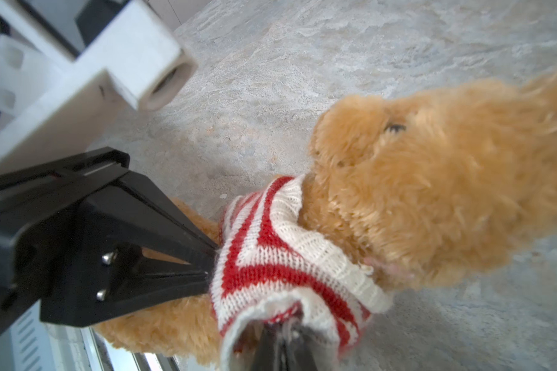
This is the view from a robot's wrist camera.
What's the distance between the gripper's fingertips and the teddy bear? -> 8.9 cm
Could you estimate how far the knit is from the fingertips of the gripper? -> 2.5 cm
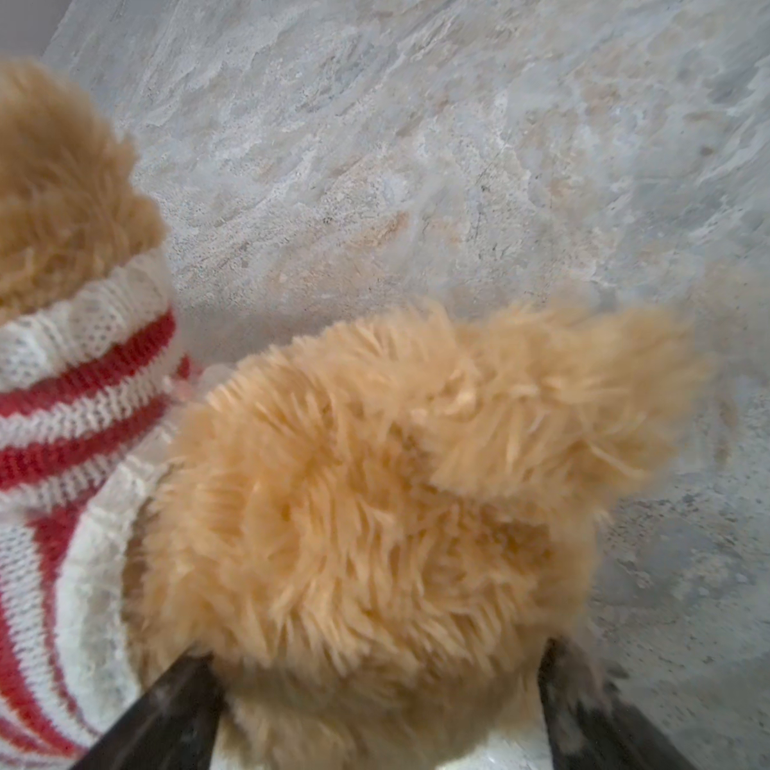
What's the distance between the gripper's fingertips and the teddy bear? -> 7.4 cm
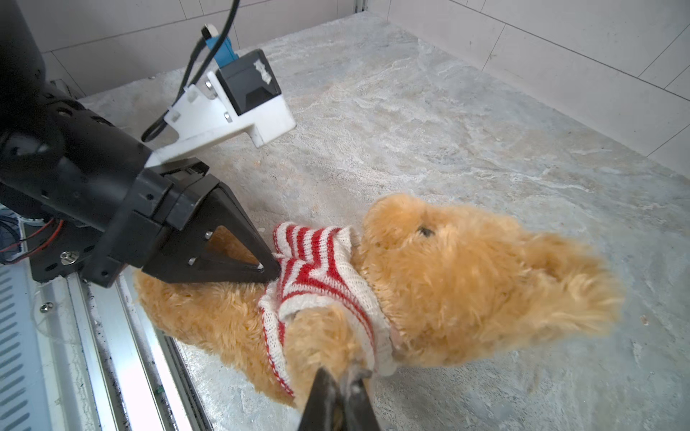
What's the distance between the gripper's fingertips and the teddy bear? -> 8.7 cm
